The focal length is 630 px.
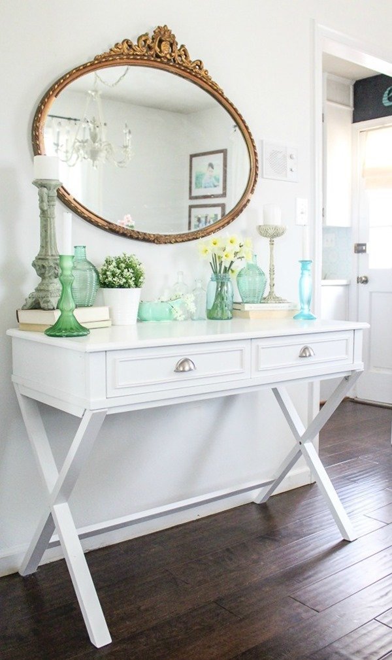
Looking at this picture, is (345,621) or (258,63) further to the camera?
(258,63)

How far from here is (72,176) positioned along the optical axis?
2145mm

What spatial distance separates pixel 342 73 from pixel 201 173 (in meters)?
2.79

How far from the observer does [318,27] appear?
295 cm

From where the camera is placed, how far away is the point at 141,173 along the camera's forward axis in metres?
2.31

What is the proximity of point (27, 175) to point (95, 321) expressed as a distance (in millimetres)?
538

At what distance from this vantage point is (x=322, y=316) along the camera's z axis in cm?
475

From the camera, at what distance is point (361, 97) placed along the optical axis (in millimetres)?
4852

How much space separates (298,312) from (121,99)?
3.53 ft

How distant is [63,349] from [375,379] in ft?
11.8

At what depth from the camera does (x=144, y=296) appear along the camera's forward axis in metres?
2.40

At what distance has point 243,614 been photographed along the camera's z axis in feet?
6.17

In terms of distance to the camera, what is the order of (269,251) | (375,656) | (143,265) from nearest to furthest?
(375,656)
(143,265)
(269,251)

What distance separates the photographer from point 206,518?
2615 mm

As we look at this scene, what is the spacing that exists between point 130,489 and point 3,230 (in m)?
1.07

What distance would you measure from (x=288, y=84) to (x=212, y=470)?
1.75m

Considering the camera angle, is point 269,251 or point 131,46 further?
point 269,251

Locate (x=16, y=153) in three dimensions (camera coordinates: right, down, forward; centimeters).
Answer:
(-58, -57, 204)

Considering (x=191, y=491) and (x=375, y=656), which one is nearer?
(x=375, y=656)

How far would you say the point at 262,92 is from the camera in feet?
8.99

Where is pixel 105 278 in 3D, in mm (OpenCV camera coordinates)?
(-313, -180, 2172)

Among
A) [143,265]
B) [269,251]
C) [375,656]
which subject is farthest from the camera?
[269,251]

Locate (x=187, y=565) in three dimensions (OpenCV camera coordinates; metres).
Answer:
(-0.03, 0.82, 2.19)
